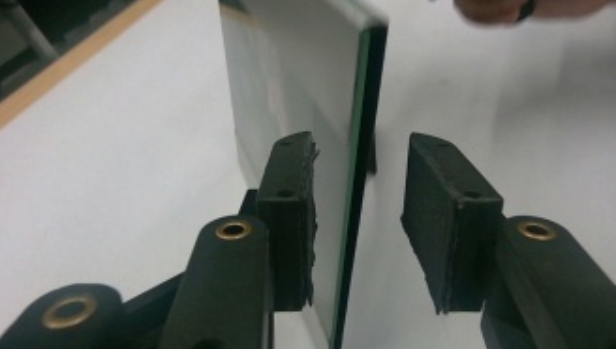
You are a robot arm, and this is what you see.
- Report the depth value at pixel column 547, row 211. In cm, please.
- It's 21.2 cm away.
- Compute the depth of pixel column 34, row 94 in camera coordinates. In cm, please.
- 45.5 cm, roughly.
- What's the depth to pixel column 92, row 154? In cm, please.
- Pixel column 92, row 154 sits about 33.7 cm away.
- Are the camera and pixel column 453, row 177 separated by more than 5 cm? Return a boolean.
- true
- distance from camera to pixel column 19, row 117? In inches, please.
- Around 15.8 in.
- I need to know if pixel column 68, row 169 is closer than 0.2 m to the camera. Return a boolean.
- false
